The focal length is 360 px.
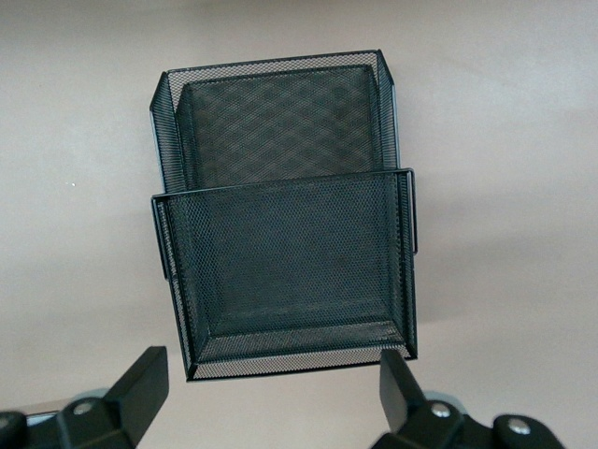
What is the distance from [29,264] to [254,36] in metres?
0.445

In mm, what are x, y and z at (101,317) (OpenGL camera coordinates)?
(-293, -134, -526)

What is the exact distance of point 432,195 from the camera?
498 millimetres

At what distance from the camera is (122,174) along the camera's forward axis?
0.490 meters

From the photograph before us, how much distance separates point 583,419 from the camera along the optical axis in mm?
560

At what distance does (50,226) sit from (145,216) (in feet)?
0.441

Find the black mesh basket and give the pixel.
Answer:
(285, 347)

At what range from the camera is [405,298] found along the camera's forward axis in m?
0.397

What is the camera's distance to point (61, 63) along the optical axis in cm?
46.4

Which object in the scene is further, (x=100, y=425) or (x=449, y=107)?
(x=449, y=107)

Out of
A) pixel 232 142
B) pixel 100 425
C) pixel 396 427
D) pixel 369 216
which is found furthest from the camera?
pixel 232 142

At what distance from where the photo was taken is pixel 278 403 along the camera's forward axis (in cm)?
55.1

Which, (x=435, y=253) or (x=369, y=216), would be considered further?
(x=435, y=253)

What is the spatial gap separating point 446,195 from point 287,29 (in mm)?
305

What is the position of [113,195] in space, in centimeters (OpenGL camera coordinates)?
(-25.8, 4.1, -49.5)

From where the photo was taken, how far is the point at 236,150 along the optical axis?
484mm

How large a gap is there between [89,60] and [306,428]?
608 millimetres

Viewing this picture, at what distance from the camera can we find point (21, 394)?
54.6 cm
